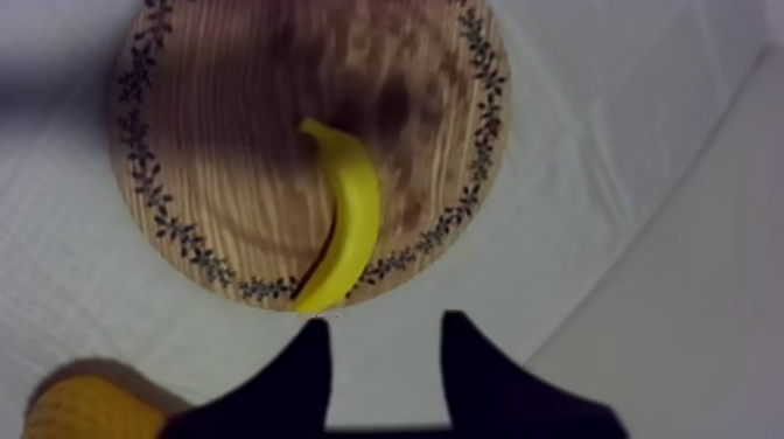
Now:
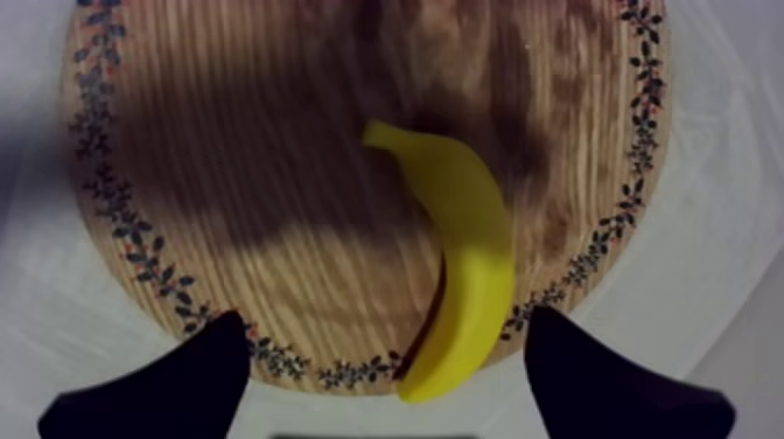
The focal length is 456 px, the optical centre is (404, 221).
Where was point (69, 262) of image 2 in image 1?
[82, 174]
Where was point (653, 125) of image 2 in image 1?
[490, 149]
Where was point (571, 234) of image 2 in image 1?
[423, 213]
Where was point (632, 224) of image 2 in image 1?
[469, 216]
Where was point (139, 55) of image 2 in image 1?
[176, 46]
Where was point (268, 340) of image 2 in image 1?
[211, 251]
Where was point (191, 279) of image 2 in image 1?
[171, 198]
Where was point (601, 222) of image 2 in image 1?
[446, 209]
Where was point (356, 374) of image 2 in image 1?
[265, 289]
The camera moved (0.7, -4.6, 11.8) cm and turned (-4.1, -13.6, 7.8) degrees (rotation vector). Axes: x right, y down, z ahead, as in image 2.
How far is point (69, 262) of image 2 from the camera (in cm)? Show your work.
Match in image 1: (82, 174)
Lens distortion: too large to triangulate
Depth ≈ 18.1 cm
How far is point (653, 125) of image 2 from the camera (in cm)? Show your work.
Match in image 1: (490, 149)
Lens distortion: too large to triangulate
Depth ≈ 22.2 cm
